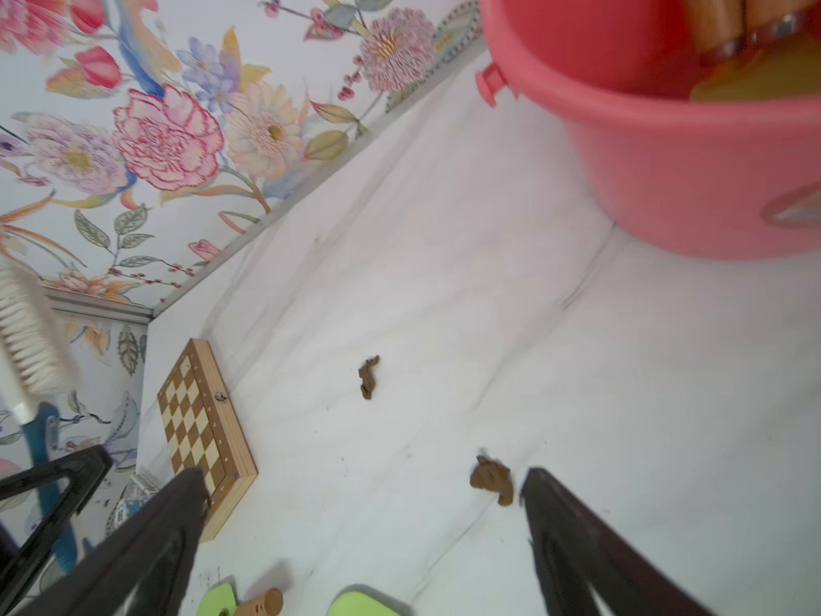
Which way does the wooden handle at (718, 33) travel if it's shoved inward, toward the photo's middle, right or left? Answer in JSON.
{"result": "left"}
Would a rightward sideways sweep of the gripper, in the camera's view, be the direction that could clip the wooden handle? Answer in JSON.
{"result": "yes"}
